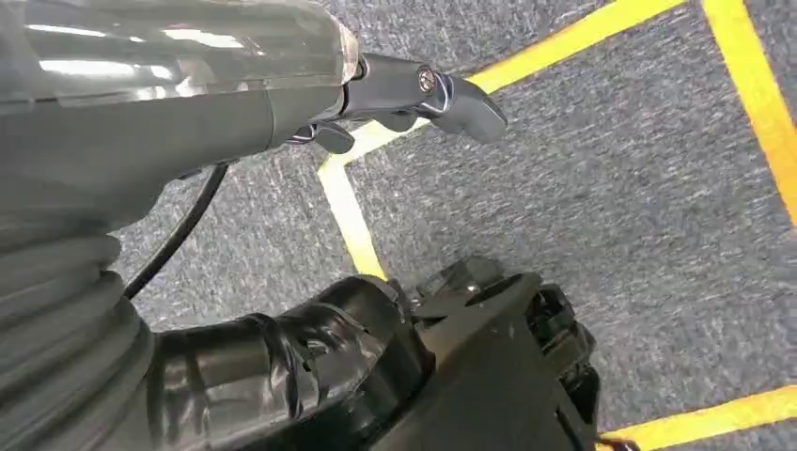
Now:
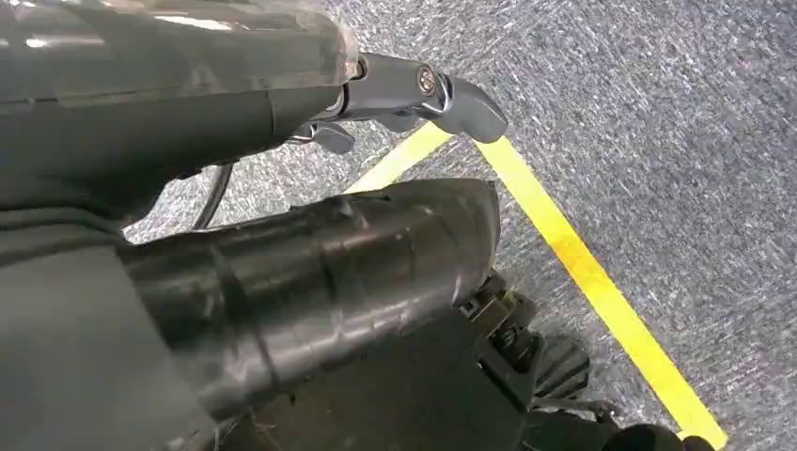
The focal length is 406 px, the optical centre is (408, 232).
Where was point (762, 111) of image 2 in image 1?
out of view
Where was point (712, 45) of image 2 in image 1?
out of view
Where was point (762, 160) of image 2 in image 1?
out of view
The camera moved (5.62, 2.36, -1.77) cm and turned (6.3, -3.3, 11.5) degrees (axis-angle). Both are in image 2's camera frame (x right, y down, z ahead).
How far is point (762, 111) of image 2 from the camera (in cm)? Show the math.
Same point in image 1: out of view, so can't triangulate
Depth ≈ 35.0 cm
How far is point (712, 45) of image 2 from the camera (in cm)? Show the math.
Same point in image 1: out of view, so can't triangulate
Depth ≈ 35.8 cm
